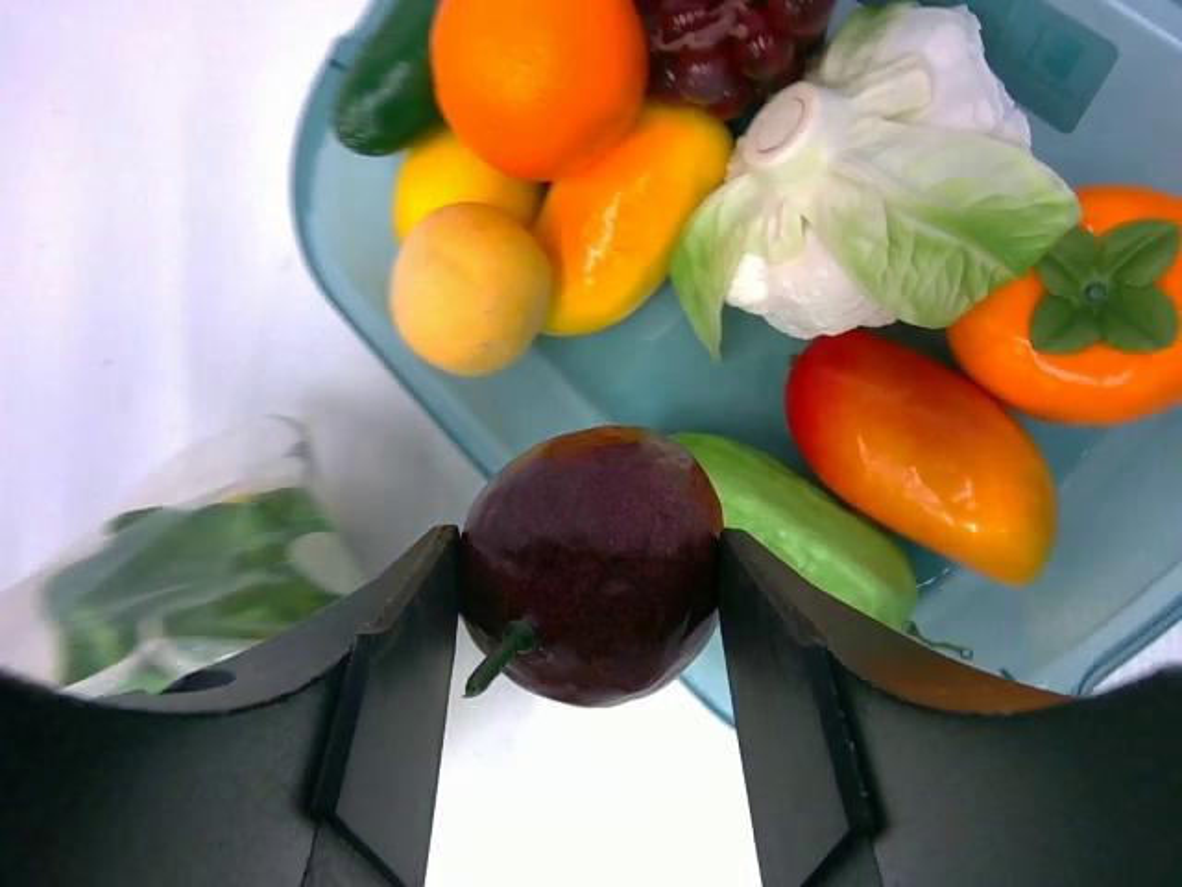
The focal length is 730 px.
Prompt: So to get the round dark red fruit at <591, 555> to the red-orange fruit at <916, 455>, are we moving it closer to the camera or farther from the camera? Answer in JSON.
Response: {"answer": "farther"}

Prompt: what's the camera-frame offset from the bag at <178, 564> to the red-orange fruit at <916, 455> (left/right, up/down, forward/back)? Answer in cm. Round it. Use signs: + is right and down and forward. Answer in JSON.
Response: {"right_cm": 25, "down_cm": -3, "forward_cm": 2}

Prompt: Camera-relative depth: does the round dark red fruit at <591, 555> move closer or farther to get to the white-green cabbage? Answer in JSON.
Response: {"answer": "farther"}

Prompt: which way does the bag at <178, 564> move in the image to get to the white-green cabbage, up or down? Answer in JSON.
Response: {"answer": "up"}

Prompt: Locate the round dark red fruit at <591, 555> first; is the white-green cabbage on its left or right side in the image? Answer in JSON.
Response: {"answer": "right"}

